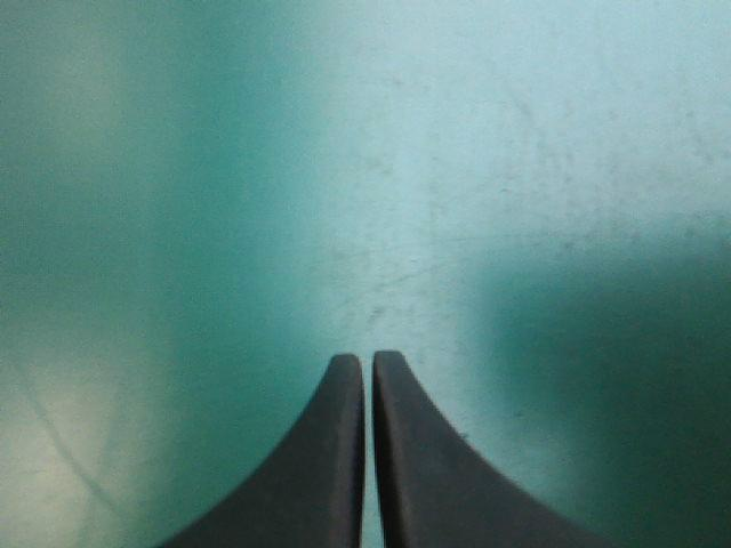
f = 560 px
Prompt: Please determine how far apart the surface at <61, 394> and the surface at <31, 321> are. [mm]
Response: 39

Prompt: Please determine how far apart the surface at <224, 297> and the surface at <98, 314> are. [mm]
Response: 61

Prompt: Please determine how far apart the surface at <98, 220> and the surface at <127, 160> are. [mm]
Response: 35

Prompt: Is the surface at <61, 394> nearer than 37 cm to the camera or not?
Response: yes

